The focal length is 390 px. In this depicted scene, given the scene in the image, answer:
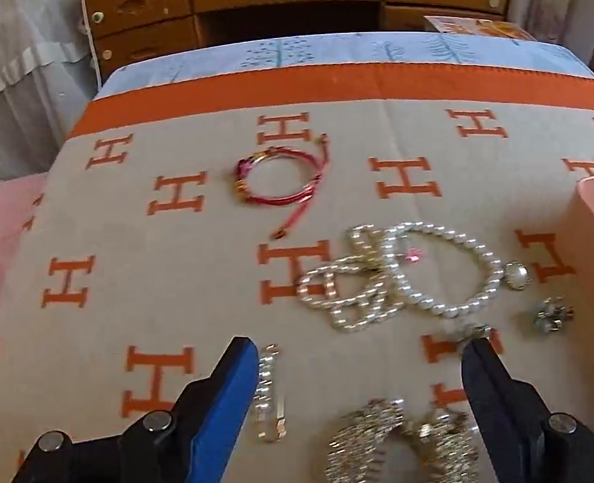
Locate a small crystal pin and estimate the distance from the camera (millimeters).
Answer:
(270,400), 190 millimeters

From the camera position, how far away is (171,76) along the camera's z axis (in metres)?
0.427

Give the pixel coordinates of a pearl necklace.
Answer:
[402,280]

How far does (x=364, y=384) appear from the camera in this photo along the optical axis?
0.189 m

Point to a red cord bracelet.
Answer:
[282,179]

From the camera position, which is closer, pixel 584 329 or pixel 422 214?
pixel 584 329

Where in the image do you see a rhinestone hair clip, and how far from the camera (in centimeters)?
(402, 470), 15.9 centimeters

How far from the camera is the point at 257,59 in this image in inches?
16.74

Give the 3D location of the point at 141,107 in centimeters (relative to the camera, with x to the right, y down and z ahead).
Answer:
(-17.5, -14.6, 38.8)

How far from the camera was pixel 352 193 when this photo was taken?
272 millimetres

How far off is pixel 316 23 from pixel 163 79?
677 millimetres

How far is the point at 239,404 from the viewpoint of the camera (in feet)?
0.321

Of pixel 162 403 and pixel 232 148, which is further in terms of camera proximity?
pixel 232 148

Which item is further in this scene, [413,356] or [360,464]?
[413,356]

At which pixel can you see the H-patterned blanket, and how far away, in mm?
(156, 261), 255 mm

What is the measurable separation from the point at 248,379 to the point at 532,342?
16.9 cm

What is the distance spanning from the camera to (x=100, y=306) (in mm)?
237

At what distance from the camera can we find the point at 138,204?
0.958ft

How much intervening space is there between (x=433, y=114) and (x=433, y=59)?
0.125 m

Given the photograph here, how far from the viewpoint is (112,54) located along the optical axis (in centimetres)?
96.0

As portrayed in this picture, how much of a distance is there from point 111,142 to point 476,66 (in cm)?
40.2

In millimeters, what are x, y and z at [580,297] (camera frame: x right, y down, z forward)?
(179, 36, 198)

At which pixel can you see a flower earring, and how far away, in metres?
[551, 315], 0.189 metres
